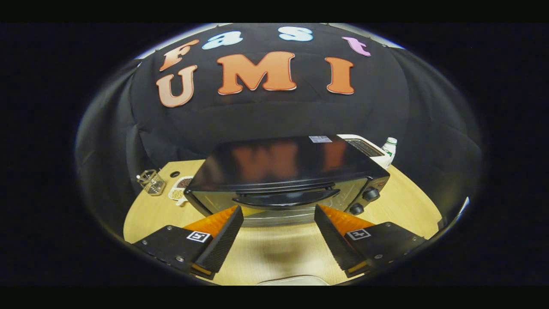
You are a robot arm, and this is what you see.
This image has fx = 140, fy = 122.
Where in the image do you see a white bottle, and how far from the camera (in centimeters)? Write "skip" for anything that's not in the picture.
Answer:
389,147, 39.0 centimeters
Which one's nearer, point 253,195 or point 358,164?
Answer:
point 253,195
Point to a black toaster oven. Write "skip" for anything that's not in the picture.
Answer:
288,176
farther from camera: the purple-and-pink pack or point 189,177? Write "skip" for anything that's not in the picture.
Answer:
skip
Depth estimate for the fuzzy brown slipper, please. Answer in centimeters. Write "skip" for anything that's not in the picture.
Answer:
skip
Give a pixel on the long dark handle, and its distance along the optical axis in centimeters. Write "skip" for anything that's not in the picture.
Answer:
286,198, 19.1 centimeters
